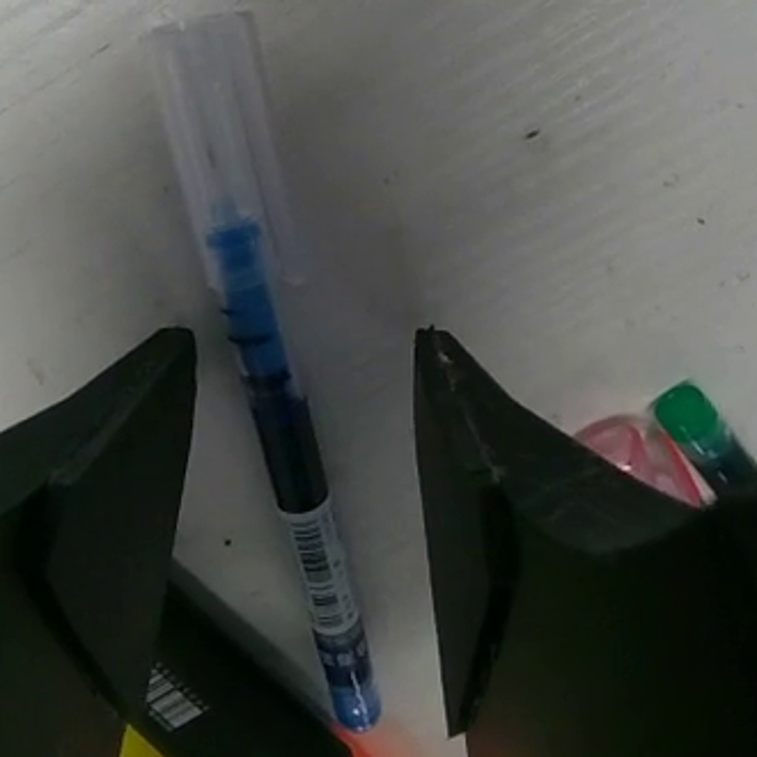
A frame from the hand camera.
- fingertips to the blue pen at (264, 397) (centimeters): 1.1
